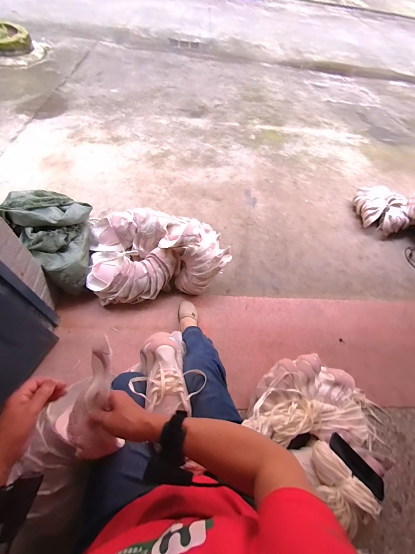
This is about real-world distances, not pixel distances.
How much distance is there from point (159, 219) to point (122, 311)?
0.45 m

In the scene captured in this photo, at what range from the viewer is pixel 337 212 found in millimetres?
1789

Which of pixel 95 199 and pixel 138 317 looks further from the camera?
pixel 95 199

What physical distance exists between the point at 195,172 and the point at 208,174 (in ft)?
0.37

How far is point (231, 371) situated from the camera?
1.01 meters

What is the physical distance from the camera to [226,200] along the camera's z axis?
172.4 cm

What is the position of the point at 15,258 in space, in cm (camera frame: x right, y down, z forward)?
(-64.1, -6.3, 79.3)

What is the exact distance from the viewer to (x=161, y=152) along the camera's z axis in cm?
205.7

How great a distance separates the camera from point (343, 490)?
2.173 feet

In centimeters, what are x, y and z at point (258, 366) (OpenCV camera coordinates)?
(22.1, 38.7, 103.2)

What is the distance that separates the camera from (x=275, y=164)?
2137mm

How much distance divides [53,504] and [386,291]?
1696 mm

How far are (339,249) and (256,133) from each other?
1673 millimetres

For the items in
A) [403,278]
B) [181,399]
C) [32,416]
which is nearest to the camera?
[32,416]

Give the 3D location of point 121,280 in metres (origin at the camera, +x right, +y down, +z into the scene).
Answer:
(-0.368, 0.017, 1.012)

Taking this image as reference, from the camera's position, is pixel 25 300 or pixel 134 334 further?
pixel 134 334

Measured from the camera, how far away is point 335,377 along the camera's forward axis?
91.7 cm

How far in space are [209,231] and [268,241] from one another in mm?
507

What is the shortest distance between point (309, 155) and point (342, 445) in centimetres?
246.0

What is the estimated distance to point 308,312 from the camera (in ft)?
4.06

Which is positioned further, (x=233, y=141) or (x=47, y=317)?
(x=233, y=141)

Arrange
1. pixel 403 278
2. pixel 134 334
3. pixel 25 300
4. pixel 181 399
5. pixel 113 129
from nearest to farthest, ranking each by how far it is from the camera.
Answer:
pixel 181 399 → pixel 25 300 → pixel 134 334 → pixel 403 278 → pixel 113 129

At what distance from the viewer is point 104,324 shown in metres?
1.03
